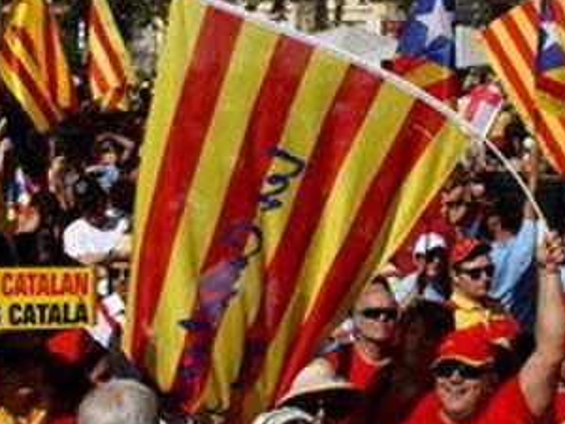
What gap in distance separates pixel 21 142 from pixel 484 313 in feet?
25.9

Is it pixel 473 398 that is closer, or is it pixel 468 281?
pixel 473 398

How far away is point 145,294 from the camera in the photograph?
4.94 m

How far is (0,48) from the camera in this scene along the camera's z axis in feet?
48.5

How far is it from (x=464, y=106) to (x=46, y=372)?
29.2ft

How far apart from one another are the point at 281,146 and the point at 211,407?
83 cm

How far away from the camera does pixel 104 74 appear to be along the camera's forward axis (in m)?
18.5

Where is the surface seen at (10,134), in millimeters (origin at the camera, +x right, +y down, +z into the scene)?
(-2440, -696, 14658)

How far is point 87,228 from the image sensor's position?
1095 centimetres

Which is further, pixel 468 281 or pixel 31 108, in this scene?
pixel 31 108

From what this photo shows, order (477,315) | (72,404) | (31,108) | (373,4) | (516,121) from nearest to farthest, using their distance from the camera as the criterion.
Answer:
1. (72,404)
2. (477,315)
3. (31,108)
4. (516,121)
5. (373,4)

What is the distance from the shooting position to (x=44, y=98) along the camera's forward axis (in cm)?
1476

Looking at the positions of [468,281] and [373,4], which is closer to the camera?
[468,281]

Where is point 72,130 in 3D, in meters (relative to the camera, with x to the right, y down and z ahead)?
(-2.49, -0.97, 19.35)

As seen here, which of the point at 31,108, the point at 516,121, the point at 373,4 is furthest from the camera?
the point at 373,4

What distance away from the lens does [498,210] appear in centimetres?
1193

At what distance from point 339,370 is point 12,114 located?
9391mm

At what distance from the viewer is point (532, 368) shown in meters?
5.27

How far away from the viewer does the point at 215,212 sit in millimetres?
4948

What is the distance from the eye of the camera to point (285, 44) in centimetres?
488

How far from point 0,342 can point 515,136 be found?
15.4 m

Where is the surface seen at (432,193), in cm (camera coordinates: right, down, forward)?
(47, -6, 509)

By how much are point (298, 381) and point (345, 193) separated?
2.28ft
